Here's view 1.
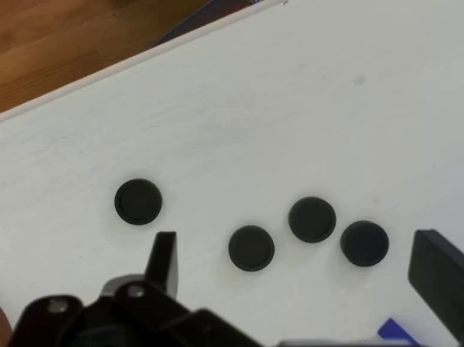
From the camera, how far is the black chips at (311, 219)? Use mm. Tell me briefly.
About 290 mm from the camera.
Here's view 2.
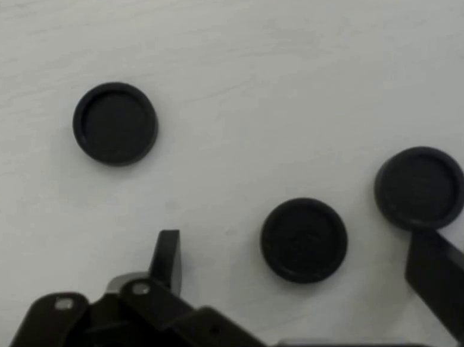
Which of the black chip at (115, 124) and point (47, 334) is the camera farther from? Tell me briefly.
The black chip at (115, 124) lies farther out.
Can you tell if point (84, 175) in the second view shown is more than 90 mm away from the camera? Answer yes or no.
Yes
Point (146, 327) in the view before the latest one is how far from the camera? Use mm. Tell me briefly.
Its depth is about 98 mm.
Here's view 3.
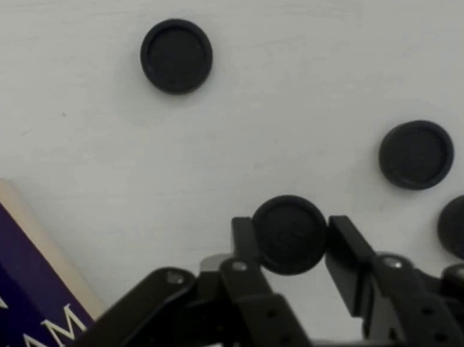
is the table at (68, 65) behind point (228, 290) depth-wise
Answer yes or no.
Yes
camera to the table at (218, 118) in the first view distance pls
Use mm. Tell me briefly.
Its depth is about 287 mm.
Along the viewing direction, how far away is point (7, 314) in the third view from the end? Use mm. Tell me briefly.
Point (7, 314) in the third view from the end sits about 295 mm away.
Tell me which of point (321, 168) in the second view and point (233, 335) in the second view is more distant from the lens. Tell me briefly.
Farther: point (321, 168) in the second view
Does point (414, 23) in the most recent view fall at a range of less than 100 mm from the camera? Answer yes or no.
No
